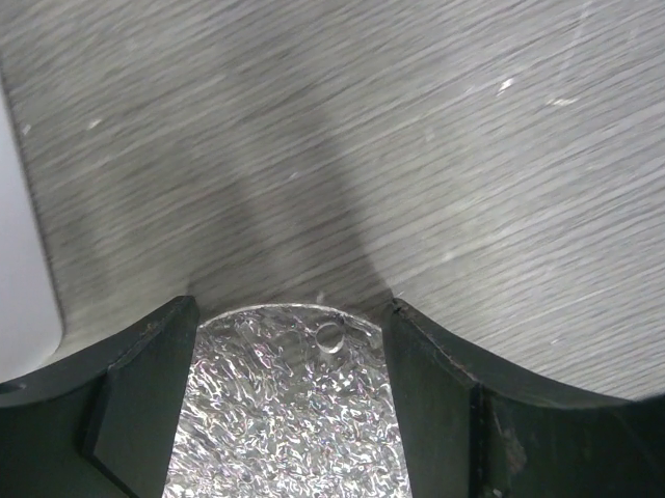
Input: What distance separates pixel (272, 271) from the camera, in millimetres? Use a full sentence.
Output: The z-distance from the camera to pixel (272, 271) is 147 millimetres.
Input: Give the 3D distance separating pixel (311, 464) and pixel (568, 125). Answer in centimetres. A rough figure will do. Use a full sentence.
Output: The real-world distance between pixel (311, 464) and pixel (568, 125) is approximately 14 centimetres.
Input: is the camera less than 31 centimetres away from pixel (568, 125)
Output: Yes.
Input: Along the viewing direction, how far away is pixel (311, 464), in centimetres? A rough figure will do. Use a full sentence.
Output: The estimated depth of pixel (311, 464) from the camera is 16 centimetres.
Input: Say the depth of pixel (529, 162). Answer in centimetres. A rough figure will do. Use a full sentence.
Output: From the viewpoint of this photo, pixel (529, 162) is 15 centimetres away.
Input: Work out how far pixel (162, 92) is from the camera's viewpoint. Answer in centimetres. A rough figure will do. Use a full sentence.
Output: Seen from the camera, pixel (162, 92) lies at a depth of 13 centimetres.
